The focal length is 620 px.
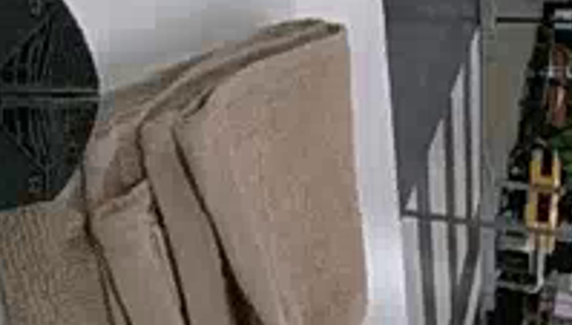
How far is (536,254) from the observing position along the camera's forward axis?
8001 mm

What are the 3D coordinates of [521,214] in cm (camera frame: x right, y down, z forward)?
(322.5, 69.6, 852.2)

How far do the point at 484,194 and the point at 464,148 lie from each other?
1.598m

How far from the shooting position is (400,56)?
3.854 metres

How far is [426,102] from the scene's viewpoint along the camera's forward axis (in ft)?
15.056

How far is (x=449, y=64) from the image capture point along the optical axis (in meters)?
5.196

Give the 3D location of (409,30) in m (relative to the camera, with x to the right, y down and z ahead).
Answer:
(0.810, -0.867, 3.987)

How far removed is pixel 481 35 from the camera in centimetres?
646.9

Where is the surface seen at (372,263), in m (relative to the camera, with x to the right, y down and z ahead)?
(0.080, 0.092, 0.586)

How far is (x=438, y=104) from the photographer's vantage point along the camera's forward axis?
4.926 m

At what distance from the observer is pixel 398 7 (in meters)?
3.712

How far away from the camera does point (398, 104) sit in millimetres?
3901

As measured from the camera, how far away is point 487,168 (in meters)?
7.639

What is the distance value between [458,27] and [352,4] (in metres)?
5.274
